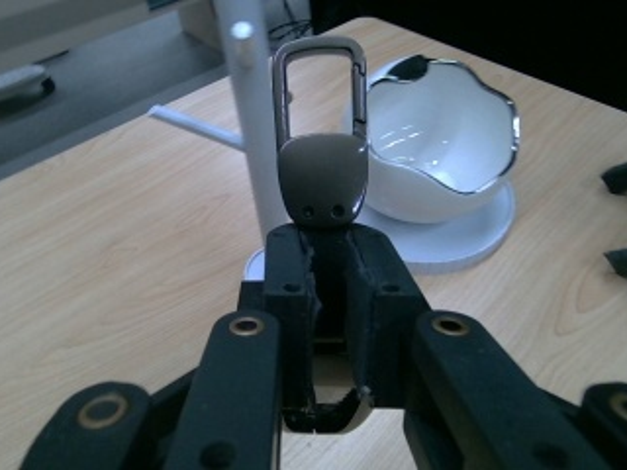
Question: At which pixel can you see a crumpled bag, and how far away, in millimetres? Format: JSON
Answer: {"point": null, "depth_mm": null}

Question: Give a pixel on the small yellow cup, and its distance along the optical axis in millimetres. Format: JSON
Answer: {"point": null, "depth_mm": null}

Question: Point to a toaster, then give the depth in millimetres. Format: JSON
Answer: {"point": null, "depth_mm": null}

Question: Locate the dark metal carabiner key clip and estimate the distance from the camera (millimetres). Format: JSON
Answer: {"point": [322, 147], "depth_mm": 111}

